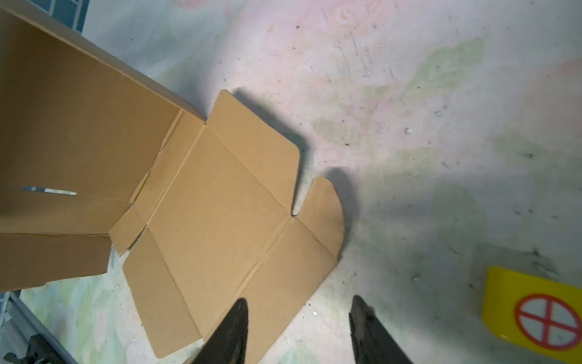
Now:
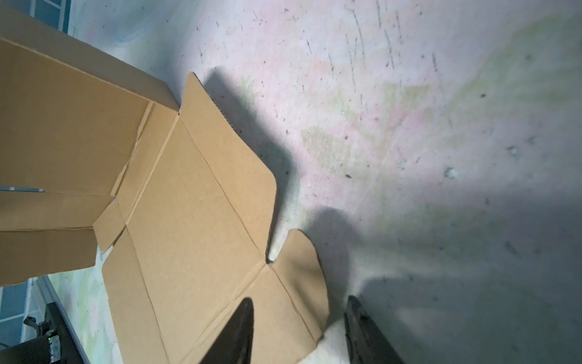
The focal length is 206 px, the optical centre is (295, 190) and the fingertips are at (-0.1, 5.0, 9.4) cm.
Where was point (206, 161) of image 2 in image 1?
[233, 154]
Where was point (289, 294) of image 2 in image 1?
[312, 232]
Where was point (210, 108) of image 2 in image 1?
[240, 110]
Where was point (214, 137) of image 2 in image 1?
[243, 132]
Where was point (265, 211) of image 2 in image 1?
[291, 176]
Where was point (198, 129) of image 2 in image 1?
[226, 131]
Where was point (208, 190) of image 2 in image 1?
[236, 175]
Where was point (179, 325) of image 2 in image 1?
[210, 294]
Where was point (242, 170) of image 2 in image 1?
[270, 150]
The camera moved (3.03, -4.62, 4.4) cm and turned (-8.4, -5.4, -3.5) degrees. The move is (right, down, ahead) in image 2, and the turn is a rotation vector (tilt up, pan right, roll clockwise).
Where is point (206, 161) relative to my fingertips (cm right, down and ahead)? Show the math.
In image 1: (233, 154)
Lens distortion: small
Corrected for the turn = (233, 154) rotated by (8.4, 5.4, 3.5) degrees = (255, 120)
Parallax in x = 255 - 206 = 49 px
Pixels from centre = 255 - 295 = -40 px
Depth = (focal length * move right - pixels from centre * move ahead) / parallax = (206 * 3.03 - (-40) * 4.4) / 49 = (624.18 - (-176)) / 49 = 800.18 / 49 = 16.3 cm
Right of the camera: about -7.1 cm
Down from the camera: about -2.1 cm
Offset = (right, down, depth) - fingertips = (-7.1, -2.1, 16.3) - (-0.1, 5.0, 9.4) = (-7.0, -7.1, 6.9) cm
If I closed now, would that point be between the fingertips? no
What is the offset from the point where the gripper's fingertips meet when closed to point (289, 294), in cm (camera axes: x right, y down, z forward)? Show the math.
In image 1: (312, 232)
Lens distortion: small
Corrected for the turn = (312, 232) rotated by (8.4, 5.4, 3.5) degrees = (330, 203)
Parallax in y = 203 - 294 = -91 px
Pixels from centre = 203 - 190 = 13 px
Depth = (focal length * move down - pixels from centre * move ahead) / parallax = (206 * (-4.62) - 13 * 4.4) / (-91) = (-951.72 - 57.2) / (-91) = -1008.92 / (-91) = 11.1 cm
Right of the camera: about -0.3 cm
Down from the camera: about 5.3 cm
Offset = (right, down, depth) - fingertips = (-0.3, 5.3, 11.1) - (-0.1, 5.0, 9.4) = (-0.2, 0.3, 1.7) cm
If I closed now, would that point be between the fingertips? maybe
